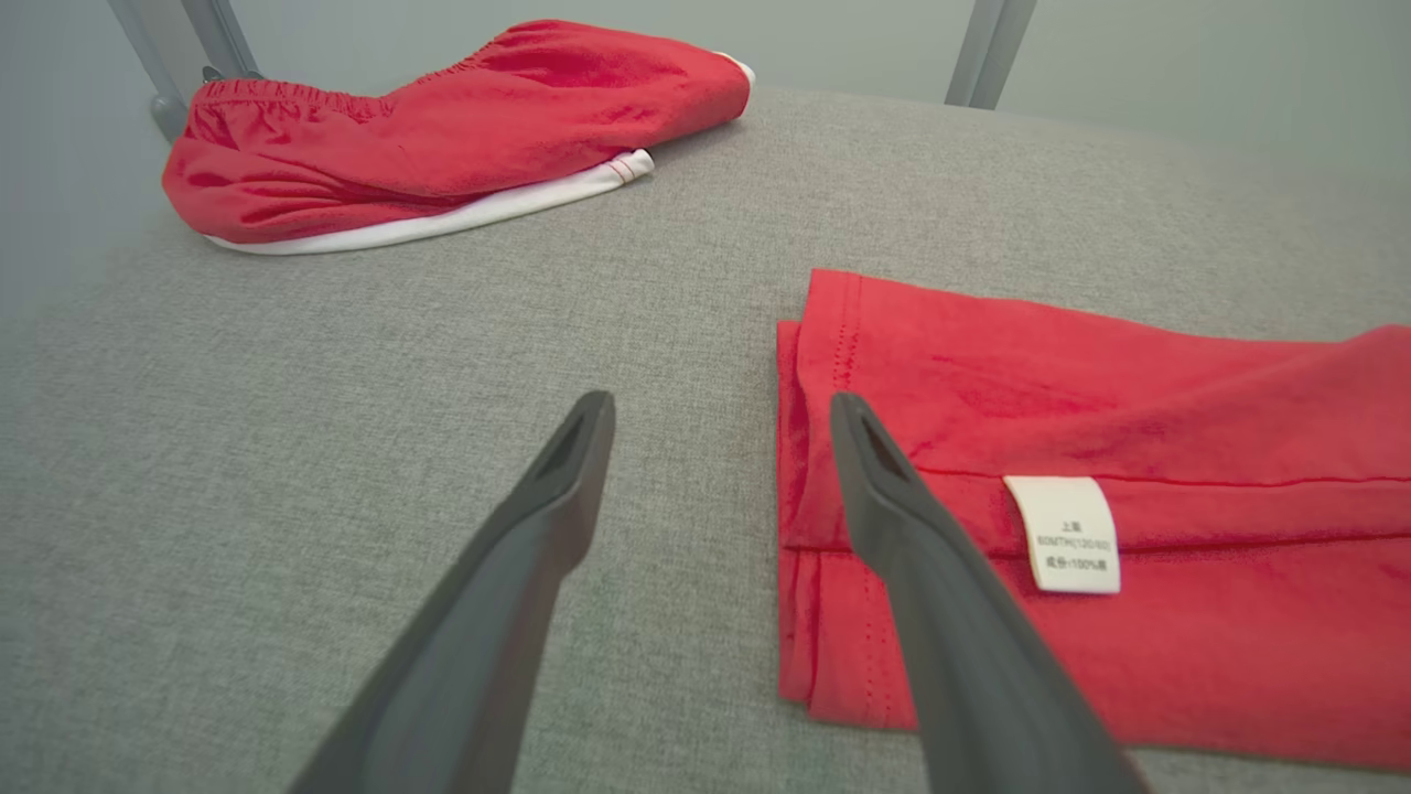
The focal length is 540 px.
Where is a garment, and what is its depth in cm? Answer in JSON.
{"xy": [301, 163], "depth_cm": 21.2}
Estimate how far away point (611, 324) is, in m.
0.190
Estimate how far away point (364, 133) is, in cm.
21.9
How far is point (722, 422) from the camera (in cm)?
16.6
